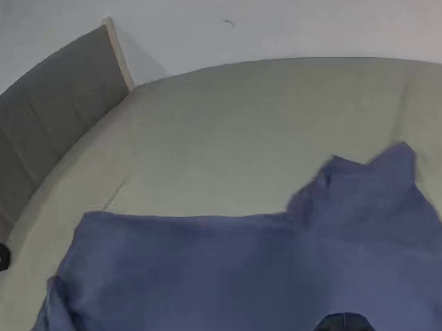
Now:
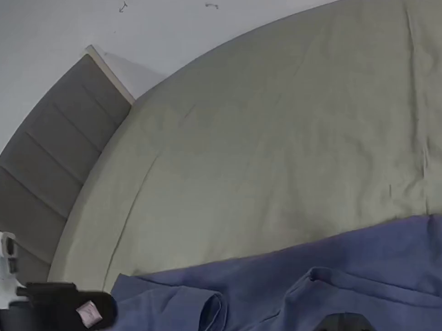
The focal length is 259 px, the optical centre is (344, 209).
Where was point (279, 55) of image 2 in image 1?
[271, 104]
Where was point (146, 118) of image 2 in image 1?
[136, 118]
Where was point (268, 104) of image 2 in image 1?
[241, 163]
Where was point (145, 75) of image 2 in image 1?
[151, 66]
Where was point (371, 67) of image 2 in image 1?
[347, 155]
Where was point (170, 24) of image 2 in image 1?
[187, 26]
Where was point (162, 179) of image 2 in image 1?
[130, 203]
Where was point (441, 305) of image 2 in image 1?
out of view
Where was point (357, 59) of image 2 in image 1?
[337, 140]
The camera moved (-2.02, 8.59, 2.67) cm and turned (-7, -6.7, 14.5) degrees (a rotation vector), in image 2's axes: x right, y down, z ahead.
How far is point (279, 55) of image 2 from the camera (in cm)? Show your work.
Match in image 1: (271, 104)
Lens distortion: too large to triangulate
Depth ~ 51.2 cm
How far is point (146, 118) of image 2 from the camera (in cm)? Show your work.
Match in image 1: (136, 118)
Lens distortion: too large to triangulate
Depth ~ 61.9 cm
